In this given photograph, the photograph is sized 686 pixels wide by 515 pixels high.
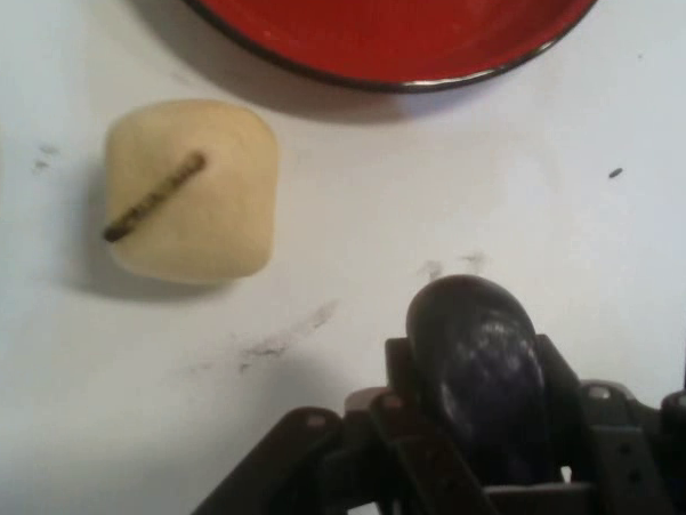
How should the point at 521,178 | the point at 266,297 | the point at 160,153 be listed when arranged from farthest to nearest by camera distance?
the point at 521,178
the point at 266,297
the point at 160,153

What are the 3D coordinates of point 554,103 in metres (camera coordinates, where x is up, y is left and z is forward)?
(0.075, -0.103, 0.338)

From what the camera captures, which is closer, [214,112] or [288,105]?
[214,112]

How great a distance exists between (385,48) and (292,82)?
0.151ft

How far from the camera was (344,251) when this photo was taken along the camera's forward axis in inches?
12.12

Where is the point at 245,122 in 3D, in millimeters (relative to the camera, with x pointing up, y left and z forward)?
(46, 33, 236)

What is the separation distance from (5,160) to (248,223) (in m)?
0.130

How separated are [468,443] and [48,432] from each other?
0.644ft

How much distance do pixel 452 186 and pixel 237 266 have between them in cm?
12.4

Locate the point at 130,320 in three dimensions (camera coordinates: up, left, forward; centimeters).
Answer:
(-2.6, 8.8, 28.8)

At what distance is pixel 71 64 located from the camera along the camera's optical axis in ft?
1.008

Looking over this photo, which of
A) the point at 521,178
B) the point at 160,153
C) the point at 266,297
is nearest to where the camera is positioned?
the point at 160,153

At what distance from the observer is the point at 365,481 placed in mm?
133

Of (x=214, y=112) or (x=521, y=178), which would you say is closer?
(x=214, y=112)

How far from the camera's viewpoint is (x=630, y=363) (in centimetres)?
31.7

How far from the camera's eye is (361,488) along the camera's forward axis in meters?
0.132

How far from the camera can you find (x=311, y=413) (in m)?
0.138

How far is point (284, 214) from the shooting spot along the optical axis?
0.307m

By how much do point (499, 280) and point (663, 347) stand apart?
0.272ft

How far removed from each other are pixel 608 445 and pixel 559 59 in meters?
0.273

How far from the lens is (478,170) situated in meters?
0.325

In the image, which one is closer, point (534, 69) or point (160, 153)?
point (160, 153)

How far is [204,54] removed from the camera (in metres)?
0.317
